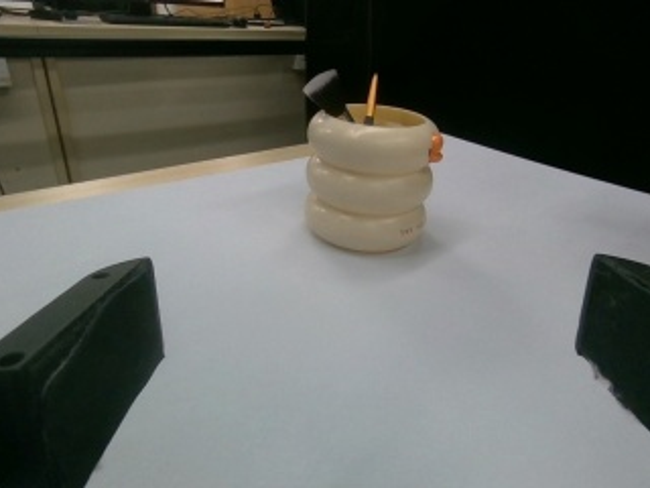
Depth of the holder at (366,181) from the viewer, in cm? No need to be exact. Its depth is about 32cm.
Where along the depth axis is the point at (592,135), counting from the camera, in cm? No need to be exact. The point at (592,135) sits about 88cm away.
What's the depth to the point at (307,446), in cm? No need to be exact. Approximately 19cm.
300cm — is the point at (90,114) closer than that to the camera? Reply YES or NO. YES
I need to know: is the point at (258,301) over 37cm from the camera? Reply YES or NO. NO
